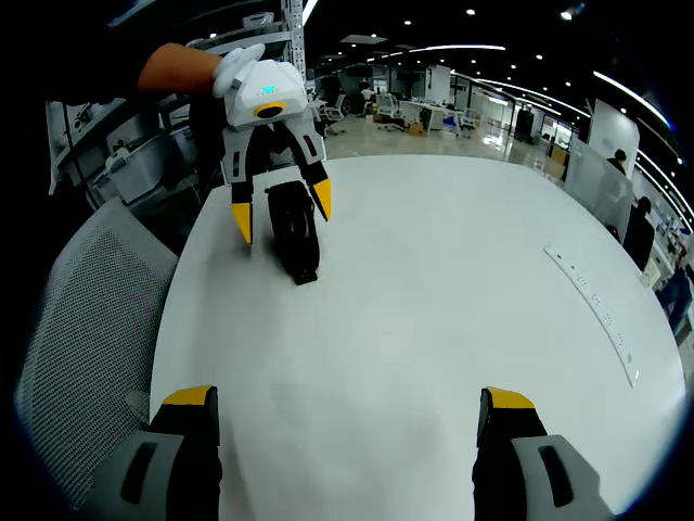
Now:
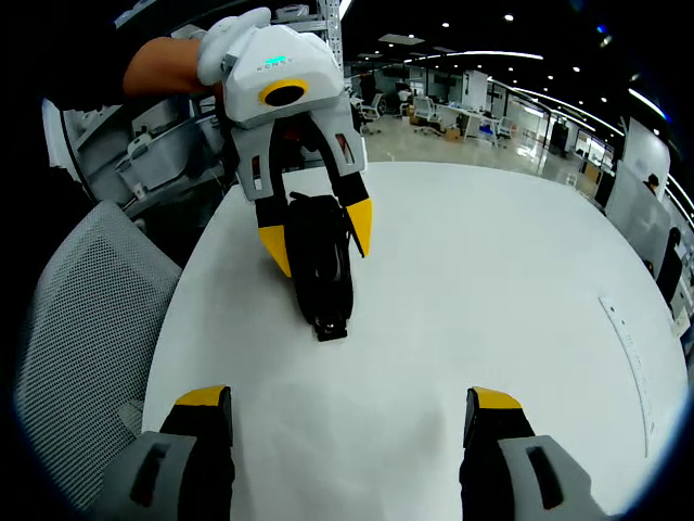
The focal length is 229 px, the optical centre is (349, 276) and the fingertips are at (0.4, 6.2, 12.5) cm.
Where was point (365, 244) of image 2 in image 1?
[329, 211]
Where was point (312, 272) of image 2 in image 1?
[289, 228]
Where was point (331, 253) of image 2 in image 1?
[304, 214]
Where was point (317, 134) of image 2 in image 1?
[289, 135]
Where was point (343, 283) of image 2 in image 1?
[311, 239]
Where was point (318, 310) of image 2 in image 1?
[294, 263]
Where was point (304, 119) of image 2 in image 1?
[279, 125]
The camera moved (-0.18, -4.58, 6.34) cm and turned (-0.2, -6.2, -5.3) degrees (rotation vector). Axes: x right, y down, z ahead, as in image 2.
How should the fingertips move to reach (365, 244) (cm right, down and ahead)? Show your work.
Match in image 1: (329, 211)
Lens distortion: too large to triangulate
Depth by eye ≈ 17.8 cm
Right of the camera = (x - centre x) × depth / focal length = (365 - 349) × 17.8 / 229 = 1.2 cm
Down from the camera = (y - centre y) × depth / focal length = (244 - 276) × 17.8 / 229 = -2.5 cm
From the fingertips = (right, down, depth) - fingertips = (1.2, -2.5, 17.8) - (0.4, 6.2, 12.5) = (0.8, -8.7, 5.3) cm
Between the fingers? no
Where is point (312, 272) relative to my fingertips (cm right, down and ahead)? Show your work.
Match in image 1: (289, 228)
Lens distortion: small
Without the rotation = (289, 228) rotated by (0.2, 6.2, 5.3) degrees = (319, 224)
Parallax in y = 224 - 272 = -48 px
Pixels from centre = 224 - 276 = -52 px
Depth = (focal length × move down - pixels from centre × move ahead) / parallax = (229 × (-4.58) - (-52) × 6.34) / (-48) = (-1048.82 - (-329.68)) / (-48) = -719.14 / (-48) = 15.0 cm
Right of the camera = (x - centre x) × depth / focal length = (312 - 349) × 15.0 / 229 = -2.4 cm
Down from the camera = (y - centre y) × depth / focal length = (272 - 276) × 15.0 / 229 = -0.3 cm
From the fingertips = (right, down, depth) - fingertips = (-2.4, -0.3, 15.0) - (0.4, 6.2, 12.5) = (-2.8, -6.5, 2.5) cm
Between the fingers? no
